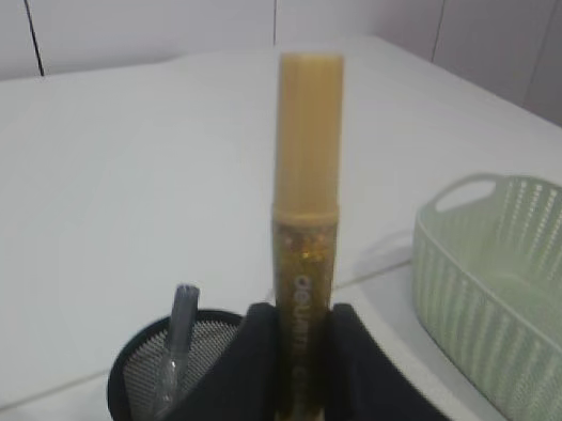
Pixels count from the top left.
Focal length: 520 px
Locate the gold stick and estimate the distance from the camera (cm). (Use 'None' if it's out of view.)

(307, 188), 9.9 centimeters

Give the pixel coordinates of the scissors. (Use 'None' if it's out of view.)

None

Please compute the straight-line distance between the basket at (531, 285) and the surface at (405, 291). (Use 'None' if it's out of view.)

approximately 11.1 centimeters

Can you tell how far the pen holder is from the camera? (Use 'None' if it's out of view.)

approximately 27.5 centimeters

